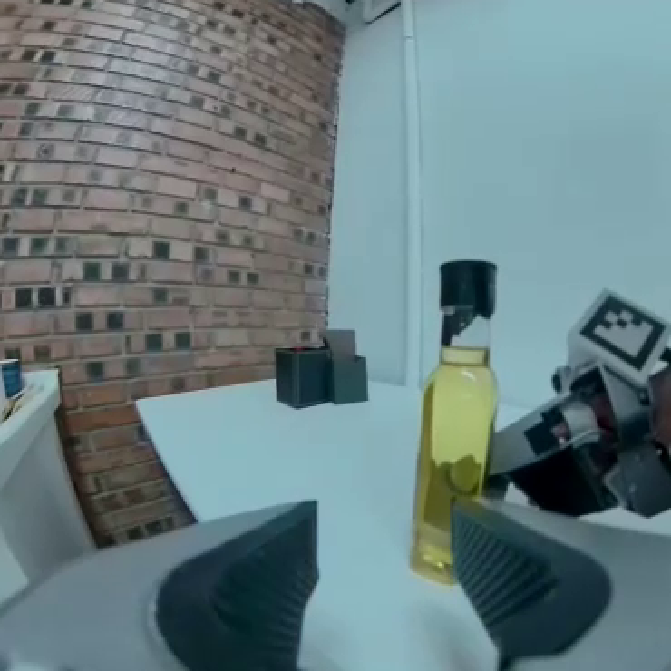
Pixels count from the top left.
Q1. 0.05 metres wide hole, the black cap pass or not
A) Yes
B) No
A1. A

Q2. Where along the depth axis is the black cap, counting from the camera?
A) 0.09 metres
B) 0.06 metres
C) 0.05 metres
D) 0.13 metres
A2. D

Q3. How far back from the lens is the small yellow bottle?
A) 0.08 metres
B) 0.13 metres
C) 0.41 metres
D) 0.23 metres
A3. B

